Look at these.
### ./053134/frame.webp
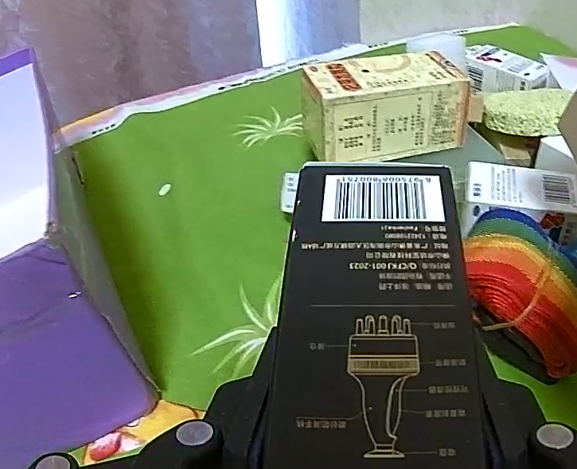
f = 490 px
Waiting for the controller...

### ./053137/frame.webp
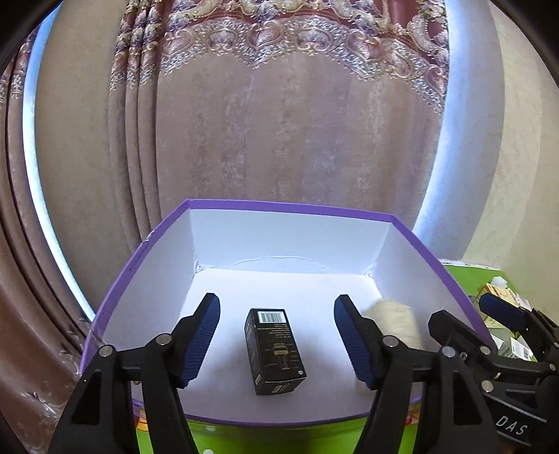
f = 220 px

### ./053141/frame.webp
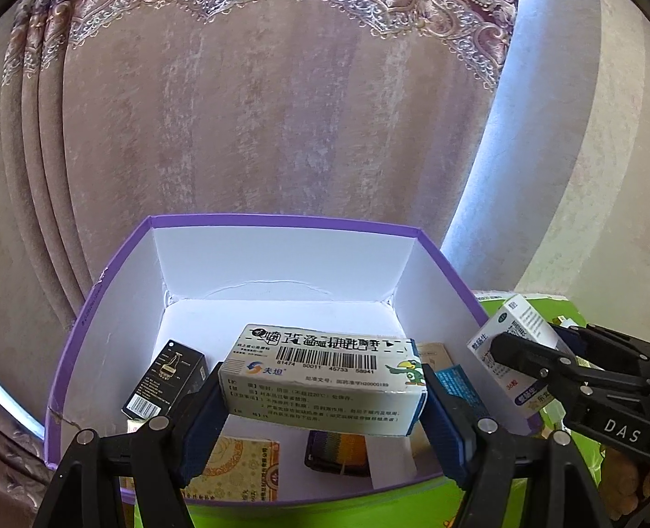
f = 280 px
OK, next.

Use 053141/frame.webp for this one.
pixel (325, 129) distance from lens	43.8 centimetres
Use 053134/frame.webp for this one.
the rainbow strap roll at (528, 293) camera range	19.1 centimetres
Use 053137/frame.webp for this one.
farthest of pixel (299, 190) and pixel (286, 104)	pixel (299, 190)
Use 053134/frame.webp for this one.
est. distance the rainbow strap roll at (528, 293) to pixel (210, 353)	15.4 centimetres
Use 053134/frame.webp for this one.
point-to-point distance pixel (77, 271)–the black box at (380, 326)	11.1 centimetres
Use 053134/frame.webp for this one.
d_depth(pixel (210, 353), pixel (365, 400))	15.6 centimetres
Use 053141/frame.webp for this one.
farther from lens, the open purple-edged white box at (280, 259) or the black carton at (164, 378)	the open purple-edged white box
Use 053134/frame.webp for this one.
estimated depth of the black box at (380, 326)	9.4 centimetres
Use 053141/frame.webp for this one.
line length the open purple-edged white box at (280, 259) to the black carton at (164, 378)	16.0 centimetres
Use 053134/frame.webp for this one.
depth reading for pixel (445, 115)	28.3 centimetres
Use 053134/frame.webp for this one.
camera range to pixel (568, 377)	20.3 centimetres
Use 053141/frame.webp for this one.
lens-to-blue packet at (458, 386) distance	18.9 centimetres
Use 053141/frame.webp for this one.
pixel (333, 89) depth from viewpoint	39.8 centimetres
